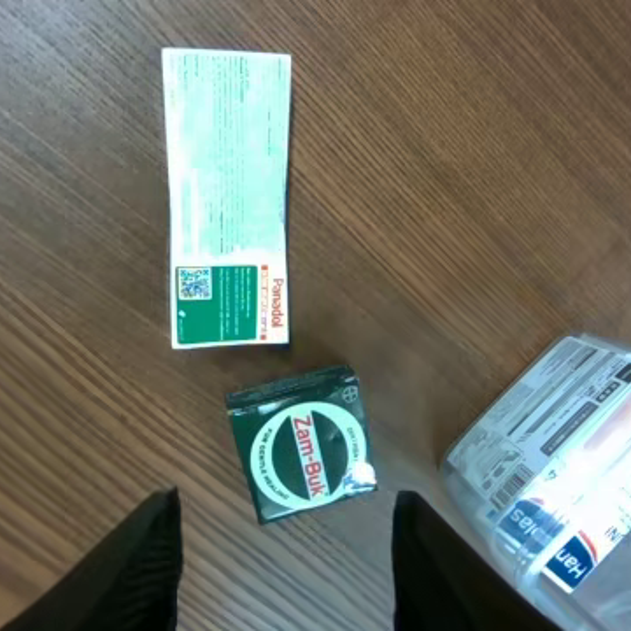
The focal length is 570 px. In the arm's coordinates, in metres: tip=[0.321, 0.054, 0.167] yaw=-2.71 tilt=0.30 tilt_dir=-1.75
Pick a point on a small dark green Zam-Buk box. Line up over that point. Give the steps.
Small dark green Zam-Buk box: pixel (298, 419)
Going straight down, the gripper lands at: (226, 320)
Error right in the picture ~ 0.032 m
Error up in the picture ~ -0.047 m
Picture right, in the arm's axes = (cos(yaw), sin(yaw)) = (cos(-2.71), sin(-2.71)) = (-0.908, -0.418)
Picture up, in the arm's axes = (-sin(yaw), cos(yaw)) = (0.418, -0.908)
Move = error right * picture right + error up * picture up = 0.032 * (-0.908, -0.418) + (-0.047) * (0.418, -0.908) = (-0.049, 0.029) m
Goal = tip + move = (0.321, 0.054) + (-0.049, 0.029) = (0.272, 0.083) m
Length of the move = sqrt((-0.049)**2 + 0.029**2) = 0.057 m
Lined up before moving (within 0.02 m)? 0.057 >= 0.02, so no
